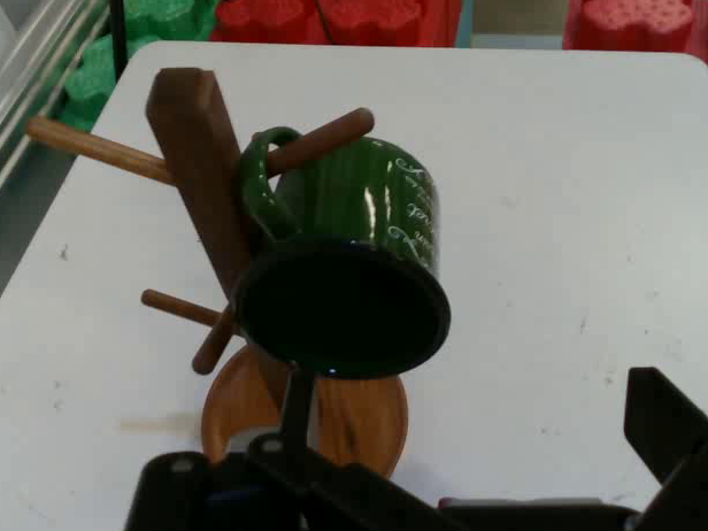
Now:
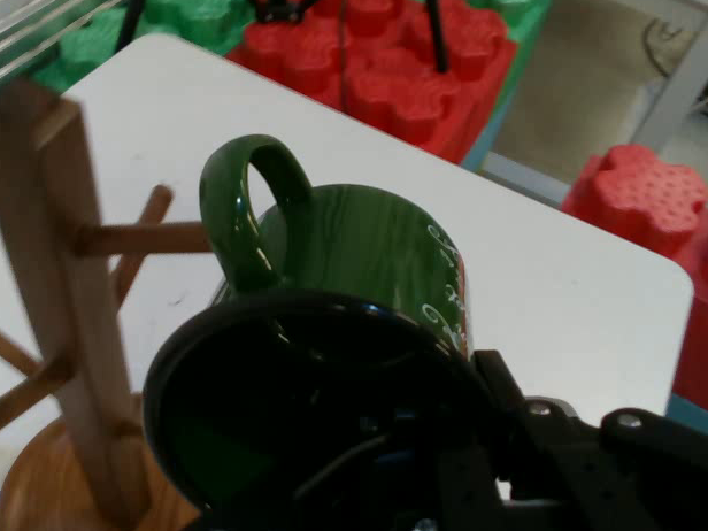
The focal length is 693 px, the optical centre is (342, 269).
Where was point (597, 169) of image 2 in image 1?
[581, 2]
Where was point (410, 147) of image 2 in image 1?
[408, 49]
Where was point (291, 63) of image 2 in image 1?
[269, 23]
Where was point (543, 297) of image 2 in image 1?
[579, 129]
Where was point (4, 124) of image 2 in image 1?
[173, 102]
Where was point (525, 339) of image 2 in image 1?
[578, 170]
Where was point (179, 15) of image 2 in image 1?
[153, 23]
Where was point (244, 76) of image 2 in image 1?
[237, 49]
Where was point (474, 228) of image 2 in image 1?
[494, 95]
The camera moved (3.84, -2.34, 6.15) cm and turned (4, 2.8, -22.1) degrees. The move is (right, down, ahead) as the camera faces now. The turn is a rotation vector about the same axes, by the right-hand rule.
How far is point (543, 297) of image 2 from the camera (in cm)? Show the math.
Same point in image 1: (579, 129)
Lens distortion: small
With the camera's turn undone = (579, 129) rotated by (-4, -2.8, 22.1) degrees = (566, 270)
Shift in y = 270 - 297 = -27 px
Pixels from centre = 270 - 269 = 1 px
Depth = (focal length * move down - pixels from centre * move ahead) / shift = (693 * (-2.34) - 1 * 6.15) / (-27) = (-1621.62 - 6.15) / (-27) = -1627.77 / (-27) = 60.3 cm
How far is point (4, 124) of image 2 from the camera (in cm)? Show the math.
Same point in image 1: (173, 102)
Lens distortion: small
With the camera's turn undone = (173, 102) rotated by (-4, -2.8, 22.1) degrees = (207, 93)
Shift in x = 207 - 4 = 203 px
Pixels from centre = 207 - 342 = -135 px
Depth = (focal length * move right - pixels from centre * move ahead) / shift = (693 * 3.84 - (-135) * 6.15) / 203 = (2661.12 - (-830.25)) / 203 = 3491.37 / 203 = 17.2 cm
